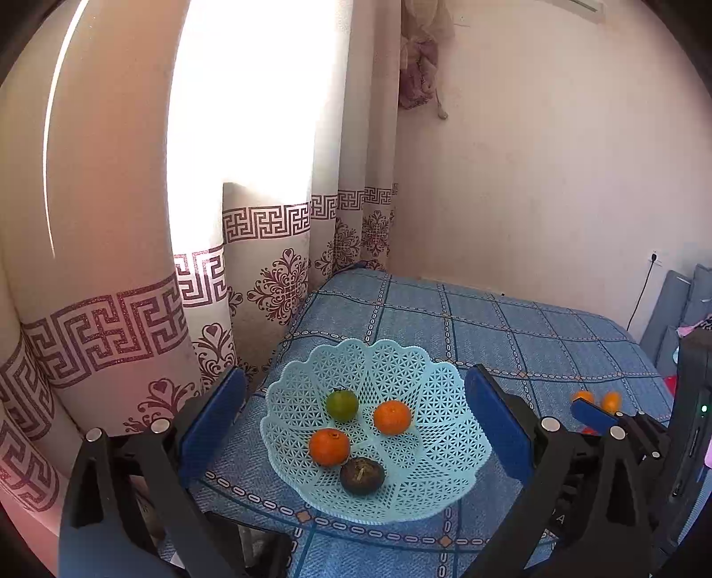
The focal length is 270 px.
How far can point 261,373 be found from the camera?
48.3 cm

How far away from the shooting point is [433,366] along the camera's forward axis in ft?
1.005

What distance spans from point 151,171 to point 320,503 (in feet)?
0.814

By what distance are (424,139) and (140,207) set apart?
3.837ft

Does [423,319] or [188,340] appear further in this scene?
[423,319]

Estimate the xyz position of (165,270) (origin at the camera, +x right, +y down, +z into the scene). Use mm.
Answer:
(-117, -14, 141)

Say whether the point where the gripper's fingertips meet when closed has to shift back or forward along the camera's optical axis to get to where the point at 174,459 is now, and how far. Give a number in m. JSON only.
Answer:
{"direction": "back", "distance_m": 0.076}

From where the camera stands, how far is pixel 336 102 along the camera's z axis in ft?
1.436

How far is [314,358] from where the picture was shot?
299mm

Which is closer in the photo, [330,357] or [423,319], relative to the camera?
[330,357]

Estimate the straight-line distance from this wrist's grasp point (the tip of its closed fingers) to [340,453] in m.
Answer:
0.142

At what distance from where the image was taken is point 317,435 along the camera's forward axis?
0.746 feet

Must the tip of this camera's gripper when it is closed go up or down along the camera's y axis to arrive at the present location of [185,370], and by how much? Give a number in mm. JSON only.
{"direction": "down", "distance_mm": 24}

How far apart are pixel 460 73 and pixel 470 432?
1301 millimetres

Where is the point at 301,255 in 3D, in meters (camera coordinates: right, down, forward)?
(-0.086, -0.061, 0.453)

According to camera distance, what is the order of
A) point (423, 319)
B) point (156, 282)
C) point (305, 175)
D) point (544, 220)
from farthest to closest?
point (544, 220)
point (423, 319)
point (305, 175)
point (156, 282)

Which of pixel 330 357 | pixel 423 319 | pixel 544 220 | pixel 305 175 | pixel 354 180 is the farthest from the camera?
pixel 544 220

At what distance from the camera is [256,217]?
0.381 m

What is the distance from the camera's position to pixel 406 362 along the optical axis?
12.63 inches

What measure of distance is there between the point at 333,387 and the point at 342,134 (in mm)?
514

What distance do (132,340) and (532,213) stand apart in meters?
1.340

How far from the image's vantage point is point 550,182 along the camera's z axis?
91.9cm

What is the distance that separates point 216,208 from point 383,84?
71.7 centimetres

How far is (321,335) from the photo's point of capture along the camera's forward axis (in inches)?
15.96

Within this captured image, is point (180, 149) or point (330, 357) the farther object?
point (330, 357)

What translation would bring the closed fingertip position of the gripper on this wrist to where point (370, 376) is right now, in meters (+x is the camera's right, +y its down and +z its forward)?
(0.022, 0.068, 0.190)

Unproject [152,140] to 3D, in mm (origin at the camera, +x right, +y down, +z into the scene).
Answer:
(-115, -87, 107)
